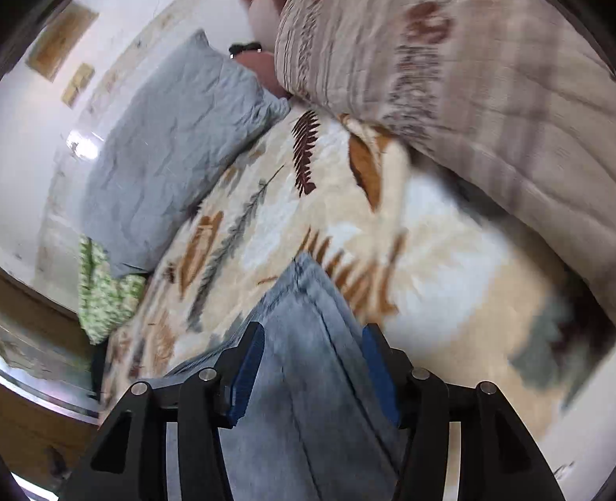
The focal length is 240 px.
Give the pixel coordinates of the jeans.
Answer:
[305, 372]

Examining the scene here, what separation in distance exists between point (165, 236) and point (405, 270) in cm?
56.8

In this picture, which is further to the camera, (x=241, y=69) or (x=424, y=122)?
(x=241, y=69)

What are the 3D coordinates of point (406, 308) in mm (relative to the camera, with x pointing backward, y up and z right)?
(-141, -36, 62)

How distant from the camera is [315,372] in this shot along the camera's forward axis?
150mm

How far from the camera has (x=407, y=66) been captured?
0.442ft

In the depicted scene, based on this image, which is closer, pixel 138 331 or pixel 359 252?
pixel 359 252

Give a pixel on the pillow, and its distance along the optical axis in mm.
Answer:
[167,148], 454 mm

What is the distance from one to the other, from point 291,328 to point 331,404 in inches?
2.70

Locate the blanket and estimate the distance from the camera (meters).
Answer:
(443, 270), 0.135 meters

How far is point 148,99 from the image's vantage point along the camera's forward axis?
403 millimetres

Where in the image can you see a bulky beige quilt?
[482, 80]

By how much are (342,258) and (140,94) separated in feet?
2.043

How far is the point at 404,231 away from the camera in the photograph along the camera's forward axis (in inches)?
6.47

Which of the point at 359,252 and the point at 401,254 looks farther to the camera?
the point at 359,252

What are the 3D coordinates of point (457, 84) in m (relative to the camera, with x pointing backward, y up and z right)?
(-0.101, 0.104, 0.091)

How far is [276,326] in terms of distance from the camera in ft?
0.637

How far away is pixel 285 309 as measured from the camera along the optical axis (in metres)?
0.198

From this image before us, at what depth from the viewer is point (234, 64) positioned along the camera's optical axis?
0.433 meters

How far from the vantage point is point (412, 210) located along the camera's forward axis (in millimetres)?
168

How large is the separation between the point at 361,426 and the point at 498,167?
0.541 ft
